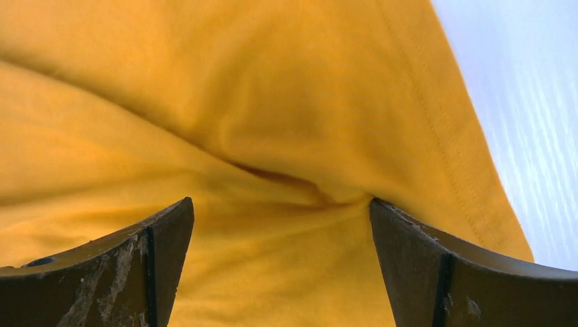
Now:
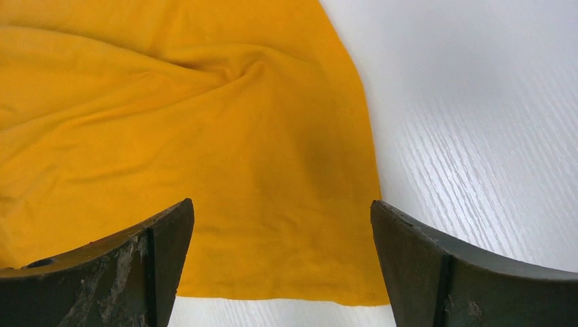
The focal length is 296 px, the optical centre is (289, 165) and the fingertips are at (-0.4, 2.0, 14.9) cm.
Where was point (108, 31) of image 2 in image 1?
[123, 85]
